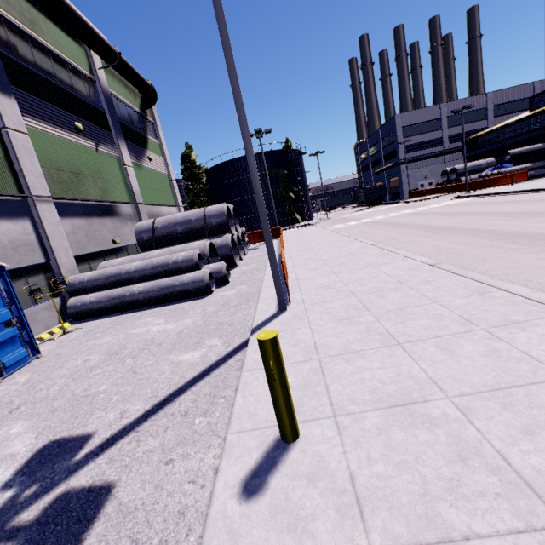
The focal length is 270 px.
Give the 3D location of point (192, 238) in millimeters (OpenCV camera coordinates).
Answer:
(-4757, -1989, 16109)

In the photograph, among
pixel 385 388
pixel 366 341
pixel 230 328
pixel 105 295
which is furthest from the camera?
pixel 105 295

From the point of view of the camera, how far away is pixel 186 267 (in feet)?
35.4

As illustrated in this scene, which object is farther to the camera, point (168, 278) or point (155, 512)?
point (168, 278)

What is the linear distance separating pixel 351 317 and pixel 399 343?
1368 millimetres

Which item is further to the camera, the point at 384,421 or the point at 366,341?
the point at 366,341

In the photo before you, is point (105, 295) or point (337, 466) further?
point (105, 295)

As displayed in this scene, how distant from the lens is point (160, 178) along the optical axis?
77.3 ft

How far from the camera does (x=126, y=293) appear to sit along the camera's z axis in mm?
10547

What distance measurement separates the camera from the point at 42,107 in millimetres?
12188

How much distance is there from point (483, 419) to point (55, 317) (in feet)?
43.7

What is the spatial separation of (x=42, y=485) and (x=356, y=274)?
7845 millimetres

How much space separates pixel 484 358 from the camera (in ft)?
11.4

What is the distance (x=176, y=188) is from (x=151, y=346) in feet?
75.2

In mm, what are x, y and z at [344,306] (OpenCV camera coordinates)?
(1628, 761, 6164)

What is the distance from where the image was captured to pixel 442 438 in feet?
8.29

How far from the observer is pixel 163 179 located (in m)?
24.1

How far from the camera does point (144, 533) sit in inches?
95.0

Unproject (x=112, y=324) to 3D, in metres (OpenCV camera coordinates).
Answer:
(-5.46, 1.79, 9.32)

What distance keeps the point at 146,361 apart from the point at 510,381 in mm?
6103

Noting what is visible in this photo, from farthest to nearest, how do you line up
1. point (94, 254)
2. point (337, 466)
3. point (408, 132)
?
point (408, 132) > point (94, 254) > point (337, 466)

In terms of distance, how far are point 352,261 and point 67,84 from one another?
56.6 ft

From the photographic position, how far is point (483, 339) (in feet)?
12.7
